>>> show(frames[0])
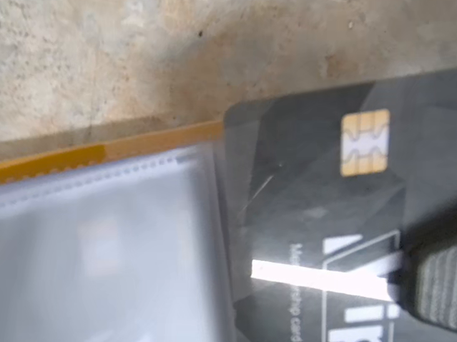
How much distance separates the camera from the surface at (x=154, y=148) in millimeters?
95

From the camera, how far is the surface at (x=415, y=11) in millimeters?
161

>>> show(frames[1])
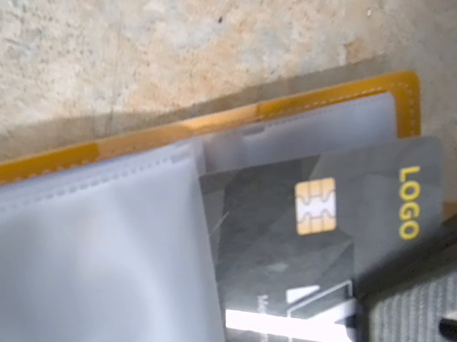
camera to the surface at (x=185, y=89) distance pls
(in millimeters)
103

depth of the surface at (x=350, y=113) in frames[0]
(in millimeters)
98

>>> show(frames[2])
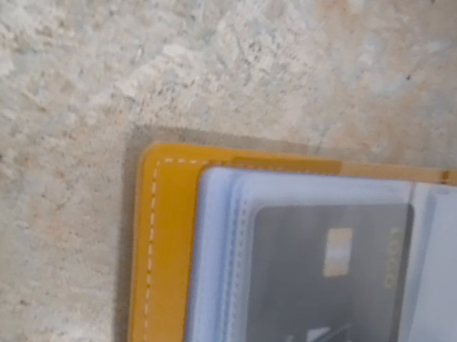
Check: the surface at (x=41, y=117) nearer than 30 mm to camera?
No.

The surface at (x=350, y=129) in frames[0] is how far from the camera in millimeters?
99

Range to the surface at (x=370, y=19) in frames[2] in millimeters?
124

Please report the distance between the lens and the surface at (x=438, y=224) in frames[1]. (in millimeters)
114

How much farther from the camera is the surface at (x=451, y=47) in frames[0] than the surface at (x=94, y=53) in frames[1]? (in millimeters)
87

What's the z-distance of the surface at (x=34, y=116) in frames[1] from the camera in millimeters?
80

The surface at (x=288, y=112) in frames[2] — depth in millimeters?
108

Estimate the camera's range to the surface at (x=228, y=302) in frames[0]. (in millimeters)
107

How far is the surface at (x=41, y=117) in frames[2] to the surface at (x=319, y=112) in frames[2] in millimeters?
69

